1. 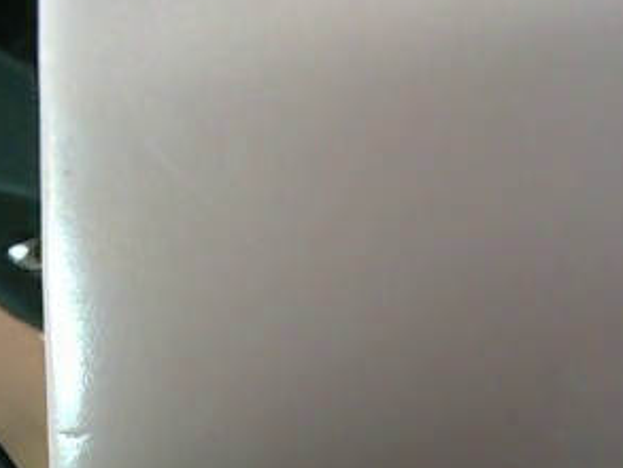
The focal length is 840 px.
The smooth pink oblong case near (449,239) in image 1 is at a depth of 6.8 cm.
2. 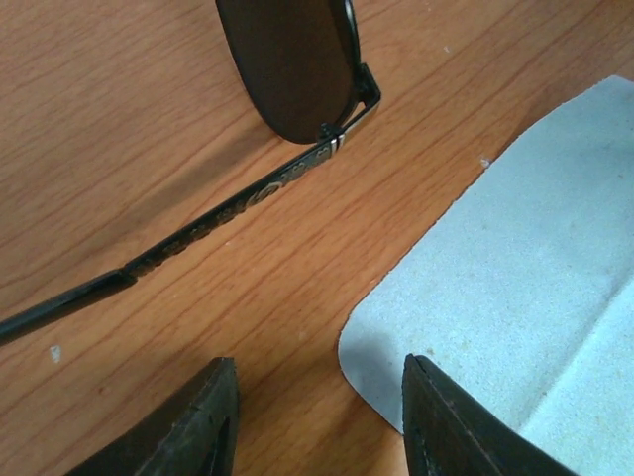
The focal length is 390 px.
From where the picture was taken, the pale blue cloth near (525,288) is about 10.9 cm away.
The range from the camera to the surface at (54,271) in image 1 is 7.3 cm.
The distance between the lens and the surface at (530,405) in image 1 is 7.1 cm.
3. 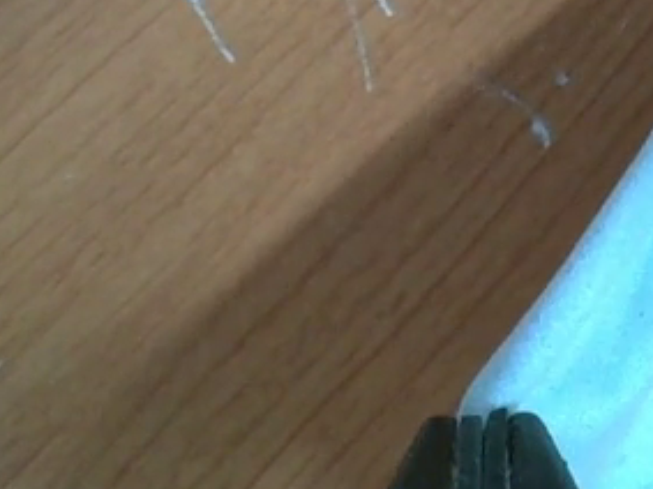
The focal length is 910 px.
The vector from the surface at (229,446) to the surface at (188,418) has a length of 0.8 cm.
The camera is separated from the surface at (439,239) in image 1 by 6.8 cm.
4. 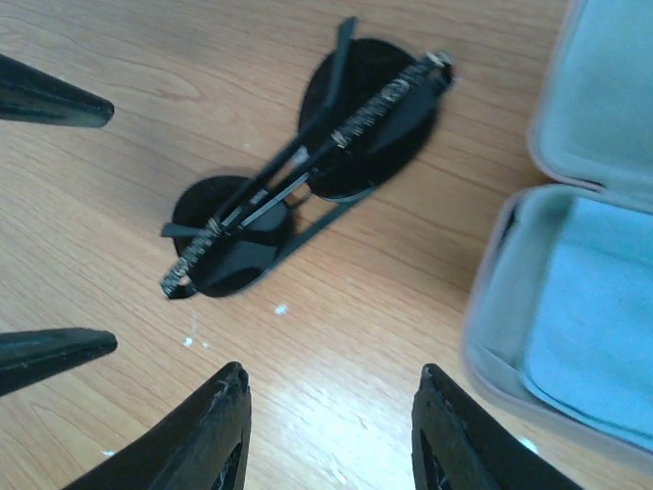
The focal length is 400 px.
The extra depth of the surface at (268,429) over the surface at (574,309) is 6.1 cm.
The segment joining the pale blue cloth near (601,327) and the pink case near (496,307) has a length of 2.8 cm.
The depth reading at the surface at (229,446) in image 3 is 14.4 cm.
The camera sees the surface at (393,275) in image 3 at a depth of 14.7 cm.
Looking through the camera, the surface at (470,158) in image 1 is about 6.6 cm away.
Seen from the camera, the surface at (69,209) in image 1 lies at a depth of 7.1 cm.
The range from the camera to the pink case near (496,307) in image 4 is 11.3 cm.
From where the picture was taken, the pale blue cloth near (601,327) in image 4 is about 10.8 cm away.
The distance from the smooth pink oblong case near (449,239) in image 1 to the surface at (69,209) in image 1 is 3.2 cm.
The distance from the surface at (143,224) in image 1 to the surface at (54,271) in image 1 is 0.9 cm.
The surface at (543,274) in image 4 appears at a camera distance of 12.0 cm.
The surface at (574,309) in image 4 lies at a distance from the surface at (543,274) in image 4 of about 1.3 cm.
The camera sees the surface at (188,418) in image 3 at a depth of 14.4 cm.
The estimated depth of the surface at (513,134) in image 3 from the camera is 14.9 cm.
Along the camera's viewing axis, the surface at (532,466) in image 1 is 7.3 cm out.
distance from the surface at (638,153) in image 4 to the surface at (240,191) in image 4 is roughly 13.2 cm
